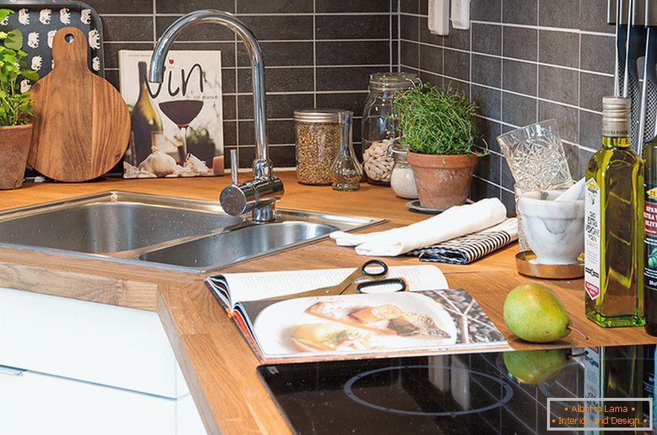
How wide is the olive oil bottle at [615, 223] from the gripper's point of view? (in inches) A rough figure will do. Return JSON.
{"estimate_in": 3}
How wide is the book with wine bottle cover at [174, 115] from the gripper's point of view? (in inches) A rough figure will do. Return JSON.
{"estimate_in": 7}
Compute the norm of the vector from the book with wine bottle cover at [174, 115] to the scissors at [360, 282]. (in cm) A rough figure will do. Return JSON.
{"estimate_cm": 116}
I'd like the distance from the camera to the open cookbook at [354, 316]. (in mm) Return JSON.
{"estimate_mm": 1897}
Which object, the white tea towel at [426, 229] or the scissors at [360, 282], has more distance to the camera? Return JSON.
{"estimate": "white tea towel"}
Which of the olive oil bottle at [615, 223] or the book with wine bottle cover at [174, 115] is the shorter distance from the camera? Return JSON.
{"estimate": "olive oil bottle"}
